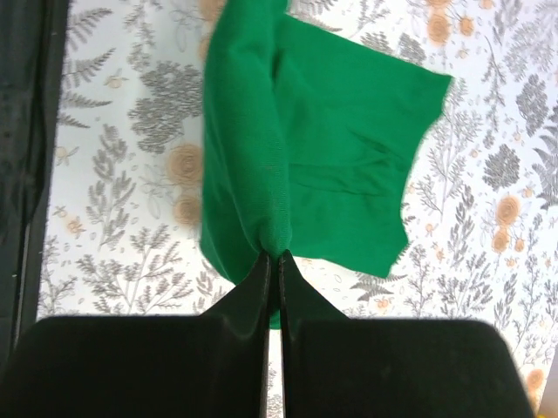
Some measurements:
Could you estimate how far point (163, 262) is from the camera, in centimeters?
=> Estimated at 32.4 centimeters.
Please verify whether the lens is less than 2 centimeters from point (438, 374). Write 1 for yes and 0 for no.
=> 0
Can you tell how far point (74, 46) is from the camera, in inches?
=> I'd say 10.8 inches.
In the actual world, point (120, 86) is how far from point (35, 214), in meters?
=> About 0.130 meters.
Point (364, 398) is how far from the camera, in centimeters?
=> About 2.9 centimeters.
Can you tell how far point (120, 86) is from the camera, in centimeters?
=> Maybe 28.8 centimeters.
